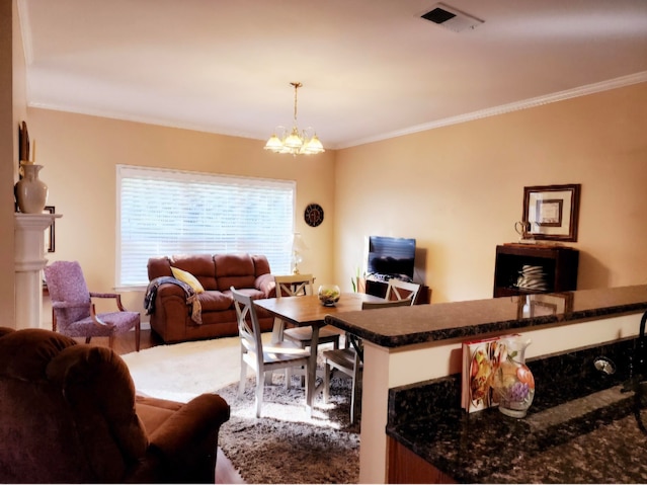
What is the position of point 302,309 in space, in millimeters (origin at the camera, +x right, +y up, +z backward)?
(-170, -534, -3330)

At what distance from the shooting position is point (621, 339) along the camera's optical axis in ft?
5.11

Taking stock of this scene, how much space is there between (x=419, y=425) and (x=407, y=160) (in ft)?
16.0

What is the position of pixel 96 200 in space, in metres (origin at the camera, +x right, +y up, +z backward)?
(-2.80, 0.51, -5.14)

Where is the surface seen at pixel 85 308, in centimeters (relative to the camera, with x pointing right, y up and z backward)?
(-243, -67, -426)

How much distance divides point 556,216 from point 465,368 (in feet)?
11.2

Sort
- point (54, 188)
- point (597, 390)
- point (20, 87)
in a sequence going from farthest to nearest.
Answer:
point (54, 188)
point (20, 87)
point (597, 390)

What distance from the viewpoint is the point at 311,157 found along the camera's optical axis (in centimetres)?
672

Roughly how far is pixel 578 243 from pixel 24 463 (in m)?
4.13

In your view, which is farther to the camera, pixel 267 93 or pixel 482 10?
pixel 267 93

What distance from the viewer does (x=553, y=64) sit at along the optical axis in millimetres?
3188

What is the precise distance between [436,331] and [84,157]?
207 inches

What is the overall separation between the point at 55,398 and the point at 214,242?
4801mm

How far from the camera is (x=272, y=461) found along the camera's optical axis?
2471mm

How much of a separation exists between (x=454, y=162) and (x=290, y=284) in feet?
7.86

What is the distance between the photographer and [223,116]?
522 centimetres

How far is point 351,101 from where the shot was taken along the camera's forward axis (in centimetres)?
436

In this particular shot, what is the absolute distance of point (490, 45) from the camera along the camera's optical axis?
287cm

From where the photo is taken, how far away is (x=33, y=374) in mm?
1294

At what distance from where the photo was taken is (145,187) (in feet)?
18.0

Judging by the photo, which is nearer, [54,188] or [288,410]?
[288,410]

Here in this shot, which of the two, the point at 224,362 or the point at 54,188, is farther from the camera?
the point at 54,188

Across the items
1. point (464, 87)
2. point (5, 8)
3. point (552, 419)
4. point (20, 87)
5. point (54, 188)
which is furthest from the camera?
point (54, 188)
